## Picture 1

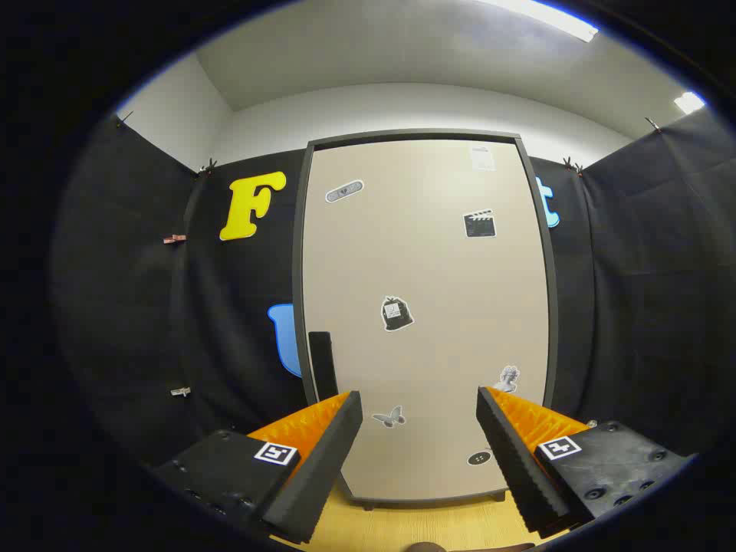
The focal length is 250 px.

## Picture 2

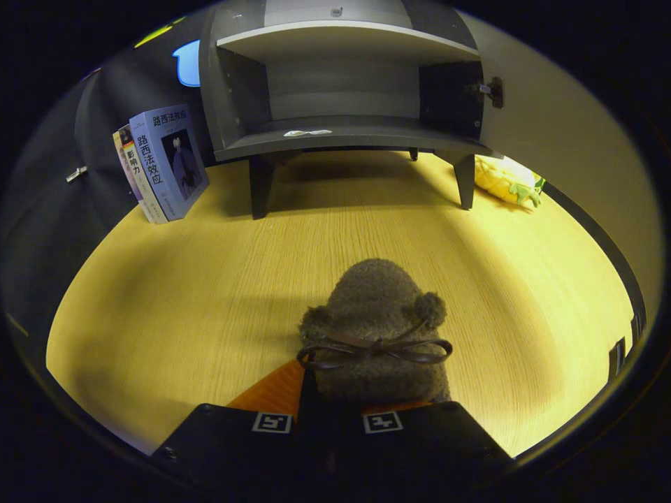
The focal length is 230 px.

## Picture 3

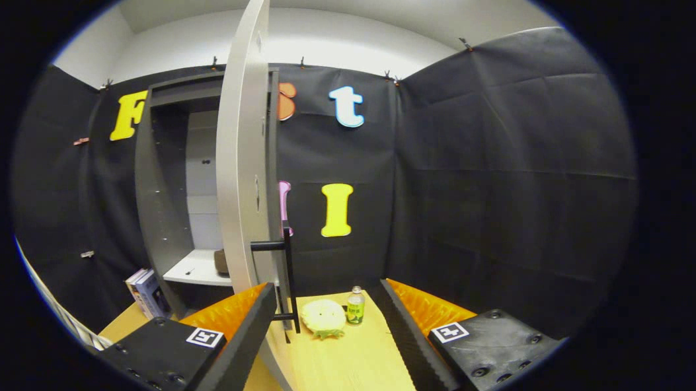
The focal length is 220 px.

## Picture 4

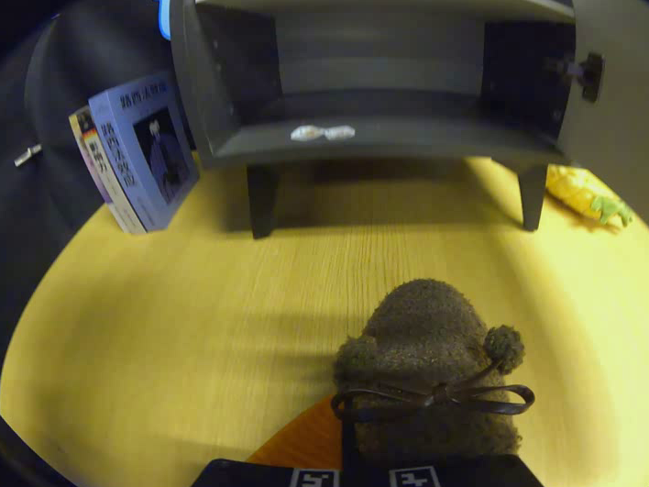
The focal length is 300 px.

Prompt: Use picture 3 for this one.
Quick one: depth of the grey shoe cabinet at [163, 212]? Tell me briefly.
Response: Estimated at 44.8 centimeters.

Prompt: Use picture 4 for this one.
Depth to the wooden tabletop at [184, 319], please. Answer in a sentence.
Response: The camera is 26.3 centimeters from the wooden tabletop at [184, 319].

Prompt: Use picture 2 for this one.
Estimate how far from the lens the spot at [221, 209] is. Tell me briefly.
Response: About 34.9 centimeters from the camera.

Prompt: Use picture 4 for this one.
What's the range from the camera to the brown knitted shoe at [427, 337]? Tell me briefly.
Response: 11.6 centimeters, roughly.

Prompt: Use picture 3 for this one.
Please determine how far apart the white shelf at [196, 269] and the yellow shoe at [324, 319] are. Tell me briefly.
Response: Roughly 44.2 centimeters.

